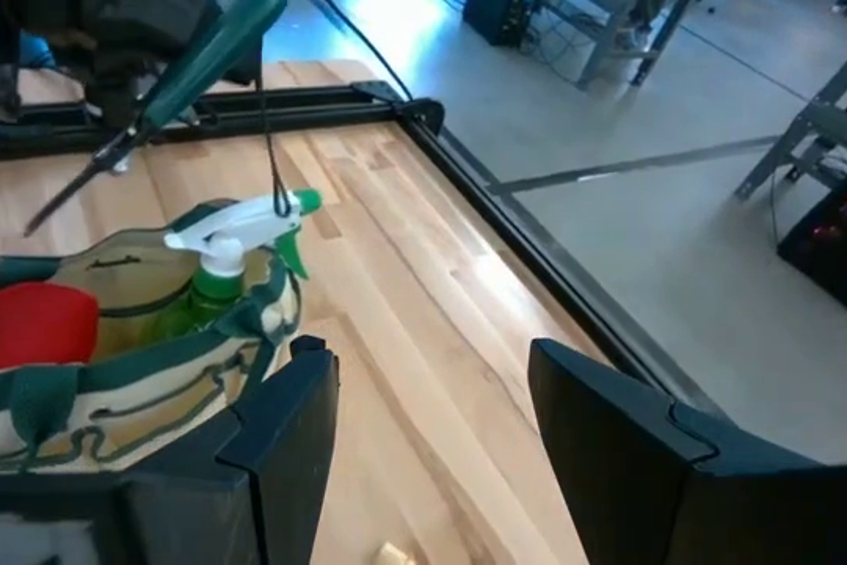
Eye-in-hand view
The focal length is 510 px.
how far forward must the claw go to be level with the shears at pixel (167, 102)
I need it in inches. 5.5 inches
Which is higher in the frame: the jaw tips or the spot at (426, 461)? the jaw tips
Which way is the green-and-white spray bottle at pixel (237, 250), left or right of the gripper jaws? left
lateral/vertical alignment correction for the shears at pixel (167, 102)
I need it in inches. left 4.4 inches, up 1.9 inches
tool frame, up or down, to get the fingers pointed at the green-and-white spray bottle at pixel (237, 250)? down
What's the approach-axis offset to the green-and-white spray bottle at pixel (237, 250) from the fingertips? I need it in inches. 7.6 inches
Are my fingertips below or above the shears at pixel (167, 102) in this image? below
